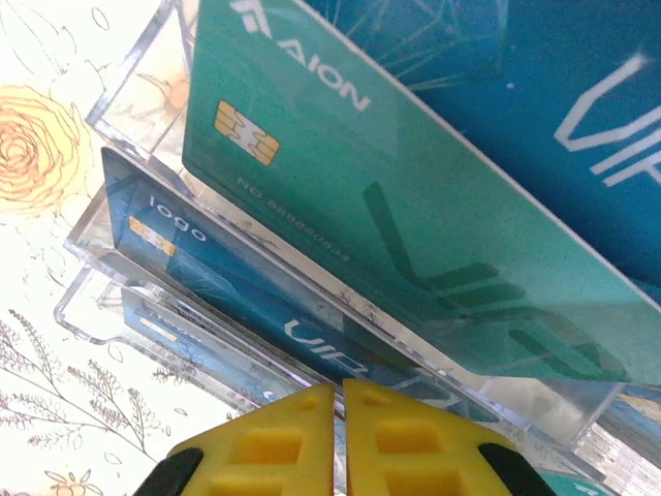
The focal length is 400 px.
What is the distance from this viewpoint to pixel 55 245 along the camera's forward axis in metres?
0.13

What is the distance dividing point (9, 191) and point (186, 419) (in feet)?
0.30

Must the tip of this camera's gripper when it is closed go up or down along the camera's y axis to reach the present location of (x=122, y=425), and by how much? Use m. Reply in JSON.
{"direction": "down", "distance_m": 0.024}

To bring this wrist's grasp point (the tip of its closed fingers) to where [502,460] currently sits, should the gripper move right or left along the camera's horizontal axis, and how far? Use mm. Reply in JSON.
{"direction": "right", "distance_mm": 24}

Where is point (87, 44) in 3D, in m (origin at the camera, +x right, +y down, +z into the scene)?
(-0.075, -0.062, 0.122)

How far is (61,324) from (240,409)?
0.07 metres

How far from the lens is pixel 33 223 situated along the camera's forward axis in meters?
0.12

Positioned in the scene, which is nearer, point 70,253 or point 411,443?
point 411,443

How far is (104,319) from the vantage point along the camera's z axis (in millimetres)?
131

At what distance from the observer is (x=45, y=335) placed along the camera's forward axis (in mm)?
128

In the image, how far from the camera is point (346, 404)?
7.7 cm

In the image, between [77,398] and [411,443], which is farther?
[77,398]

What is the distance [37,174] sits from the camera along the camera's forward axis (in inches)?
4.86

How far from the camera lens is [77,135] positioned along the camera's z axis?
0.407ft

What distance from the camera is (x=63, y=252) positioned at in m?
0.13

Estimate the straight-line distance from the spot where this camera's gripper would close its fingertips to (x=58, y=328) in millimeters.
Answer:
97

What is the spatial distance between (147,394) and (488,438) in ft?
0.38

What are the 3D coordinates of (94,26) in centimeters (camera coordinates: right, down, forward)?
(-7.3, -6.8, 12.2)

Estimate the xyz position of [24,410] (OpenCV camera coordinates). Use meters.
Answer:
(-0.101, 0.053, 0.130)

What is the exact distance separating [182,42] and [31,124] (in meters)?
0.05

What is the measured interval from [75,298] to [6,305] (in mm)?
20

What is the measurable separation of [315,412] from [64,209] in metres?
0.10

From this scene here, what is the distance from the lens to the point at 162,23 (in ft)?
0.41

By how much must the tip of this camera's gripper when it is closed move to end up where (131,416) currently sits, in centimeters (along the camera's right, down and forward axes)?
(-6.9, 2.2, 4.2)

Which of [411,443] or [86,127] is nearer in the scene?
[411,443]
